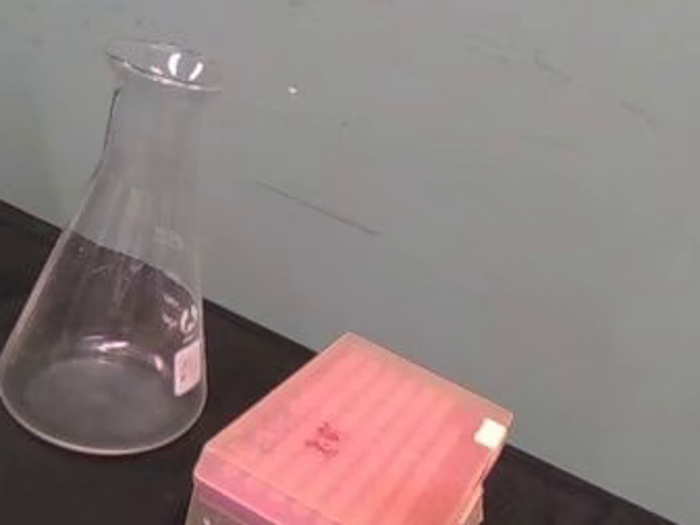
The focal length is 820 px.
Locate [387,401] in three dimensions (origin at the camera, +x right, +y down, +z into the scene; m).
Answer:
(0.015, 0.055, 0.322)

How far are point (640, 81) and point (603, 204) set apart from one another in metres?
0.094

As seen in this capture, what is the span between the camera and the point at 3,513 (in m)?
0.290

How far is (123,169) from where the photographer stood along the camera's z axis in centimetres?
29.7

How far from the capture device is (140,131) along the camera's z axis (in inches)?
11.44

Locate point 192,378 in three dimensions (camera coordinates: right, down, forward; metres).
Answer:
(-0.064, 0.048, 0.335)

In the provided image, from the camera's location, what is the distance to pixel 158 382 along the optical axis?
32.4 cm

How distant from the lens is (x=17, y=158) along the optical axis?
0.831 m

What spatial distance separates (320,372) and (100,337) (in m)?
0.085

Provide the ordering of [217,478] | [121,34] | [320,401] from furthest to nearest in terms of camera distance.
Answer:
[121,34] > [320,401] > [217,478]

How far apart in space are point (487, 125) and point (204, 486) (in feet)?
1.447

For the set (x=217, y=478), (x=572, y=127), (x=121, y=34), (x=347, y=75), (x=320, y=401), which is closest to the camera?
(x=217, y=478)

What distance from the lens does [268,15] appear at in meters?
0.685

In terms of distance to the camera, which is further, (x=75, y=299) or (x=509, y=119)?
(x=509, y=119)

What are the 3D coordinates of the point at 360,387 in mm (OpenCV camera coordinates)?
(4, 50, 326)

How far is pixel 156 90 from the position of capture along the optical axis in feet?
0.926

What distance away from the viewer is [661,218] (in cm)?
60.5

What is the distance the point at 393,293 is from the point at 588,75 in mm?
242

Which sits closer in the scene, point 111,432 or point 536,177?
point 111,432

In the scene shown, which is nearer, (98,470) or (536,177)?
(98,470)

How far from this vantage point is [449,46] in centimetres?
63.4

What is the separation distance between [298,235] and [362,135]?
0.361 feet

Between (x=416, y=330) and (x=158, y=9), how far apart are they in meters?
0.355
